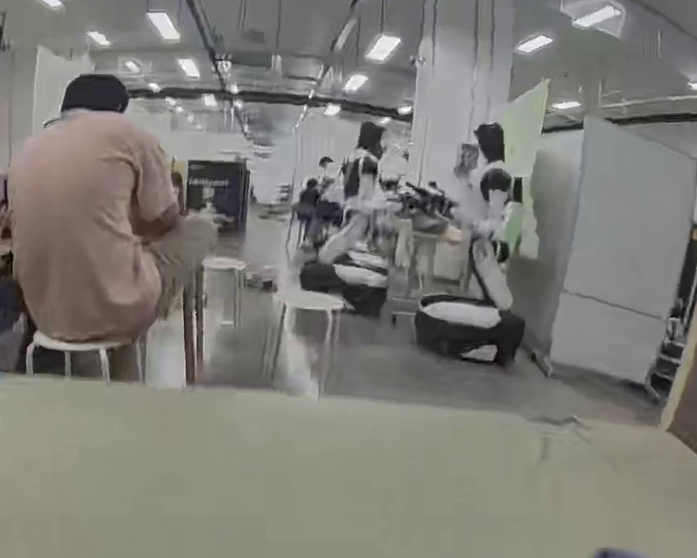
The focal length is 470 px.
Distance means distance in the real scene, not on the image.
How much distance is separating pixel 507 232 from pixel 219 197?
493.1cm

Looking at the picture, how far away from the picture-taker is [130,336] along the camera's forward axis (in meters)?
1.172

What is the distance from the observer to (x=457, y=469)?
0.732 metres

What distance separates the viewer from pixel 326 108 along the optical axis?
7.074m

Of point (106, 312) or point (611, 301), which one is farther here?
point (611, 301)

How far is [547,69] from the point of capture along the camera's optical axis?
6.399 meters

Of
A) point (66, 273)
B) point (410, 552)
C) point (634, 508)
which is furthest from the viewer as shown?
point (66, 273)

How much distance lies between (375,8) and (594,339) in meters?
5.267

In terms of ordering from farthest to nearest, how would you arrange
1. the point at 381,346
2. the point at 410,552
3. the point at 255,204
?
the point at 255,204, the point at 381,346, the point at 410,552

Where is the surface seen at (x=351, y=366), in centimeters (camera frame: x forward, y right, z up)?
(261.8, 2.3, -47.8)

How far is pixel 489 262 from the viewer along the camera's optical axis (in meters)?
3.059

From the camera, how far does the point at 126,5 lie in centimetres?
557.3

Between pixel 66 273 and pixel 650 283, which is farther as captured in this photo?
pixel 650 283

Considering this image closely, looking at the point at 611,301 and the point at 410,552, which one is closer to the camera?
the point at 410,552

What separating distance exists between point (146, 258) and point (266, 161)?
622.6 centimetres

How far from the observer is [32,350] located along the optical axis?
42.83 inches

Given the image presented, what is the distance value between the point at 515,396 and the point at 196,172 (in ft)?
19.274

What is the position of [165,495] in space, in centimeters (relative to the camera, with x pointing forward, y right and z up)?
(52.4, -23.0, -27.1)

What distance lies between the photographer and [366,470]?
0.680m

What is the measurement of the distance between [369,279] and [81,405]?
10.192 feet

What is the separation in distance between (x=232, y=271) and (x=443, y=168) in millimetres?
3807

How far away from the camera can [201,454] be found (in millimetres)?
640

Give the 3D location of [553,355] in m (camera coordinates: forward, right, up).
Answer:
(3.143, 1.437, -0.450)
